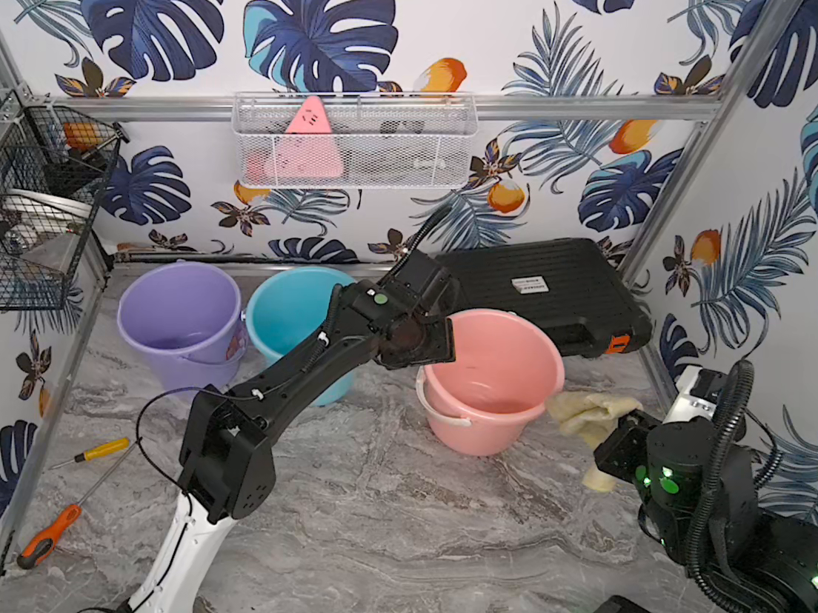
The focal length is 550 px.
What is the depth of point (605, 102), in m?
0.958
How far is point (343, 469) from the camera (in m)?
0.944
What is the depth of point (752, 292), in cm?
89.2
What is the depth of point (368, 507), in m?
0.901
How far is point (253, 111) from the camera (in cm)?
93.6
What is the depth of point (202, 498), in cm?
59.4
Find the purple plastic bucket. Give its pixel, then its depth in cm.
(187, 318), 94.0 cm
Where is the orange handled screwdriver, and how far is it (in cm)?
(40, 548), 83.6 cm
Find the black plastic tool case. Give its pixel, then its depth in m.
(604, 285), 1.115 m
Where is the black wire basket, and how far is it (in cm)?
(11, 229), 85.3 cm
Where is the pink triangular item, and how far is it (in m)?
(307, 146), 0.937 m
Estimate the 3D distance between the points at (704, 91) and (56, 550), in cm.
130.3
